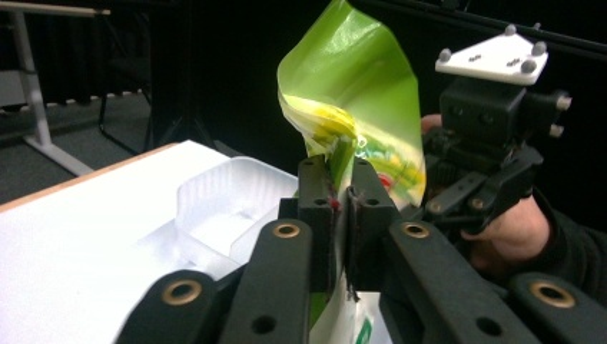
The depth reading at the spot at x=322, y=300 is eighty-one millimetres.
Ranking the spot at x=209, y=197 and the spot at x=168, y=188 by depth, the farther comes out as the spot at x=168, y=188.
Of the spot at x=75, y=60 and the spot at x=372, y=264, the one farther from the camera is the spot at x=75, y=60.
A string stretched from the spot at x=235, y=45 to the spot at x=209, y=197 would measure one thousand eight millimetres.
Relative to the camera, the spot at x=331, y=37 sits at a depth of one hundred ten millimetres.
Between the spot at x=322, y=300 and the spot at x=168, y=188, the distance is four hundred seventy-four millimetres.
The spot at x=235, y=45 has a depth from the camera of one thousand two hundred fifty-three millimetres.
